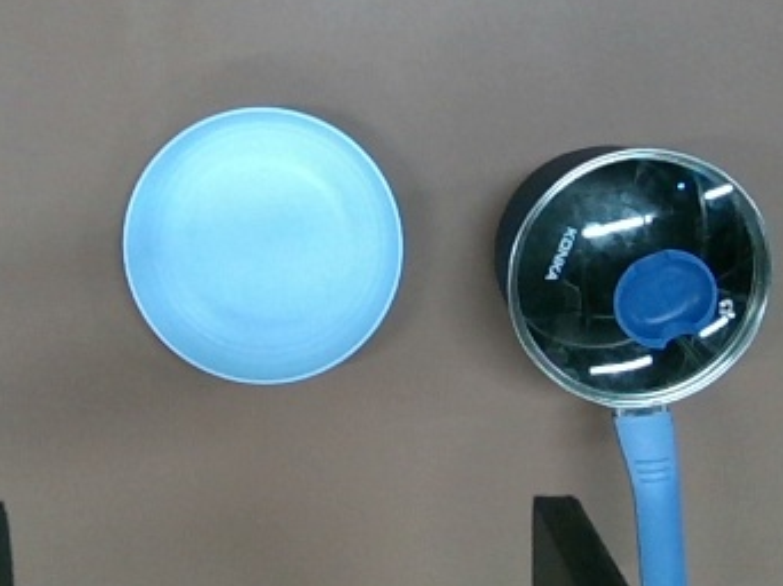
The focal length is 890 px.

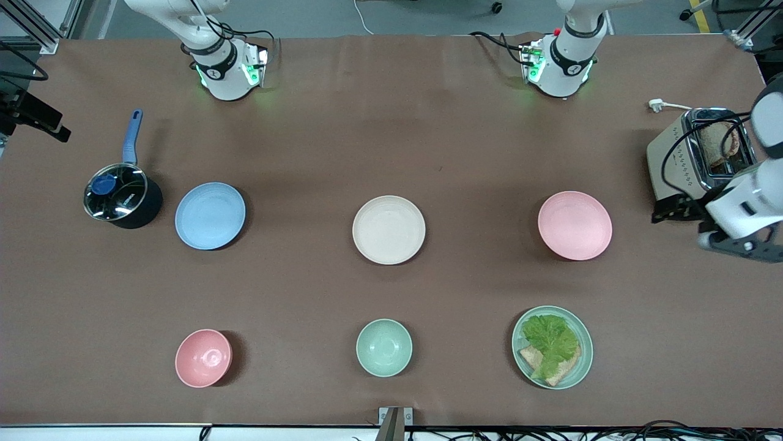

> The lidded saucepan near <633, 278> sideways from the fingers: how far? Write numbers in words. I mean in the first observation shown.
twenty centimetres right
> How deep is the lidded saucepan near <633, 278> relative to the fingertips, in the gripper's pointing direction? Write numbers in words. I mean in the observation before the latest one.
thirty-eight centimetres
